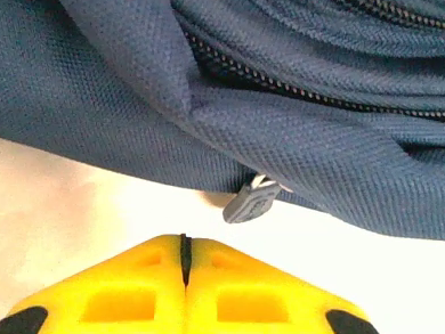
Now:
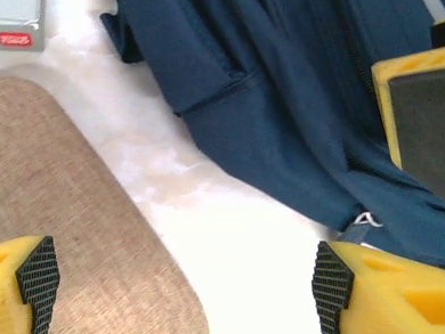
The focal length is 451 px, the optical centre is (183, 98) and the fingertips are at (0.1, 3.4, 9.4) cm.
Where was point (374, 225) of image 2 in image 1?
[283, 188]
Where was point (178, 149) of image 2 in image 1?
out of view
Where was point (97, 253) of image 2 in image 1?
out of view
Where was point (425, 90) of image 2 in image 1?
out of view
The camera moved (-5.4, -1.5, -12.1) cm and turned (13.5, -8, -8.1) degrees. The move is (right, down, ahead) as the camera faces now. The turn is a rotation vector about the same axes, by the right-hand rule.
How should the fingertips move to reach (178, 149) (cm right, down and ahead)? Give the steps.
Match in image 1: out of view, so can't triangulate
Depth by eye ≈ 24.4 cm
Right of the camera = (x − centre x) × depth / focal length = (178 − 183) × 24.4 / 451 = -0.3 cm
Down from the camera = (y − centre y) × depth / focal length = (149 − 98) × 24.4 / 451 = 2.8 cm
Offset = (right, down, depth) − fingertips = (-0.3, 2.8, 24.4) − (0.1, 3.4, 9.4) = (-0.4, -0.6, 15.0) cm
Is that point where the fingertips would close? no
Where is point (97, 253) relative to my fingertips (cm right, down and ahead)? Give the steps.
Match in image 1: out of view, so can't triangulate
Depth by eye ≈ 18.2 cm
Right of the camera = (x − centre x) × depth / focal length = (97 − 183) × 18.2 / 451 = -3.5 cm
Down from the camera = (y − centre y) × depth / focal length = (253 − 98) × 18.2 / 451 = 6.3 cm
Offset = (right, down, depth) − fingertips = (-3.5, 6.3, 18.2) − (0.1, 3.4, 9.4) = (-3.6, 2.9, 8.8) cm
Is that point where the fingertips would close? no
